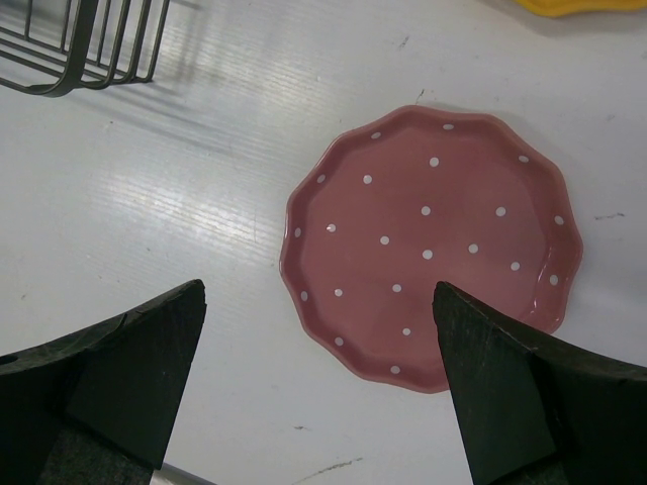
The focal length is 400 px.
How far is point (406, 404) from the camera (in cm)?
31.6
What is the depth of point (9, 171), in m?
0.327
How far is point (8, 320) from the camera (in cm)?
35.9
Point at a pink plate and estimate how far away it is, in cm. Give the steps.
Position in the image: (426, 196)
Edge pixels: (298, 313), (559, 173)
Size in the image = sqrt((559 - 298)**2 + (313 - 173)**2) = 296 px
Actual size ~ 19.6 cm
Depth = focal length * actual size / size in the image = 400 * 19.6 / 296 = 26.5 cm
